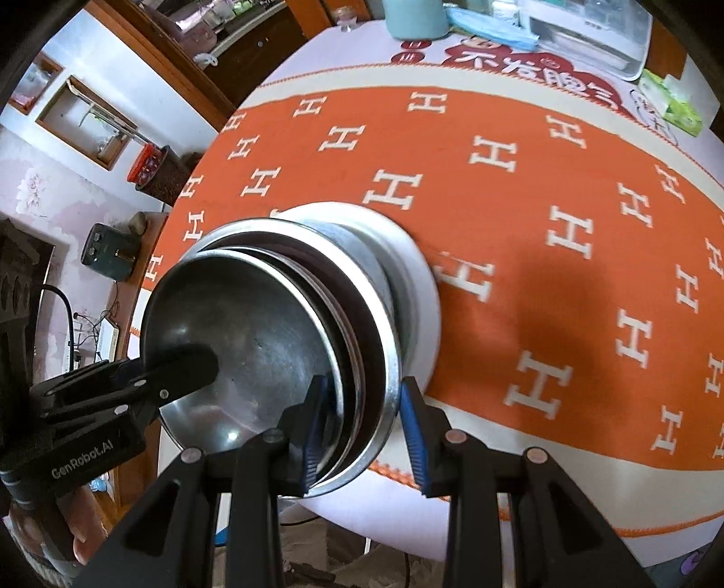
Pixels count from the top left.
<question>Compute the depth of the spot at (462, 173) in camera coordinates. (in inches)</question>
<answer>In this image, the depth of the spot at (462, 173) is roughly 9 inches.</answer>
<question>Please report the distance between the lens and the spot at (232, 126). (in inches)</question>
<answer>From the viewpoint of this photo, the spot at (232, 126) is 15 inches away.</answer>
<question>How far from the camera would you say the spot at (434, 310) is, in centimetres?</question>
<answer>The z-distance from the camera to the spot at (434, 310) is 19 centimetres.</answer>
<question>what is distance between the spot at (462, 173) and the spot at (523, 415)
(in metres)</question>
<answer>A string stretched from the spot at (462, 173) to the spot at (523, 415) would measure 0.22 metres.</answer>
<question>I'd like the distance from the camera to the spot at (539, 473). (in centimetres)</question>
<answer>The distance between the lens and the spot at (539, 473) is 6 centimetres.</answer>
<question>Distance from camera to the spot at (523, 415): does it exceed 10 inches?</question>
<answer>No.</answer>
